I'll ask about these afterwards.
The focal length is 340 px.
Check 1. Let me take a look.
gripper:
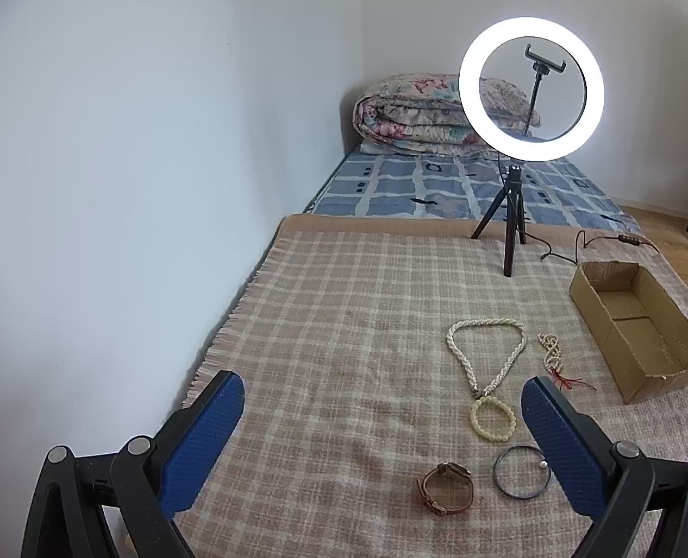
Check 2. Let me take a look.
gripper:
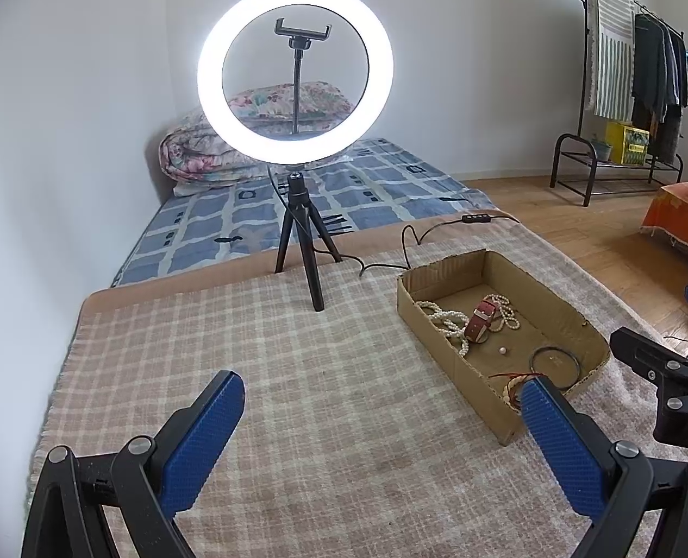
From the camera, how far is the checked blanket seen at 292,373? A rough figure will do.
41 centimeters
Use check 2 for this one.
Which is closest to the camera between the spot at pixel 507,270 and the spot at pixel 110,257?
the spot at pixel 507,270
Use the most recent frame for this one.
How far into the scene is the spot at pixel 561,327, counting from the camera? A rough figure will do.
37 centimeters
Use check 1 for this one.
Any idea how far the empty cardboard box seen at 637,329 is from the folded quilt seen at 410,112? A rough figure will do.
108 centimeters
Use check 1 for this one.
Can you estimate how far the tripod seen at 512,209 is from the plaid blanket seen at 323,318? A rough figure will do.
39 centimeters
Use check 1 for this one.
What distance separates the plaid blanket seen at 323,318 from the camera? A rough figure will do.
52 centimeters
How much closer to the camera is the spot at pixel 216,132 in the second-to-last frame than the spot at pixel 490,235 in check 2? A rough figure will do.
17 centimeters
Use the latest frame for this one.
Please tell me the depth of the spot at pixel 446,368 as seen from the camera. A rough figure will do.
37 centimeters
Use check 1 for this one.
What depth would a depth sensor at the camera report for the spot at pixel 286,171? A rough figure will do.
77 centimeters
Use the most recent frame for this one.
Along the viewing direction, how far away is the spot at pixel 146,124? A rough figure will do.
97 centimeters
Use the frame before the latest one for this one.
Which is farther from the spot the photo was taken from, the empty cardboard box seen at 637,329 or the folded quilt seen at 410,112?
the folded quilt
